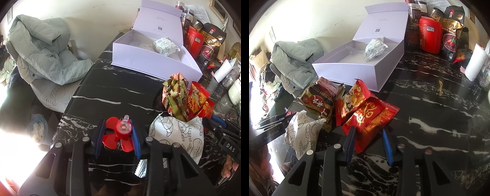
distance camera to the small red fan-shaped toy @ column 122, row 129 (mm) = 99
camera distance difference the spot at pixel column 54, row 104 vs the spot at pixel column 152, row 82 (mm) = 275
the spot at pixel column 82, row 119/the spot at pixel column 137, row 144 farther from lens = spot at pixel column 82, row 119
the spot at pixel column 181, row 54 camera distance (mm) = 273
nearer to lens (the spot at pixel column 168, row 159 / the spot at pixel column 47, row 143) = spot at pixel column 168, row 159
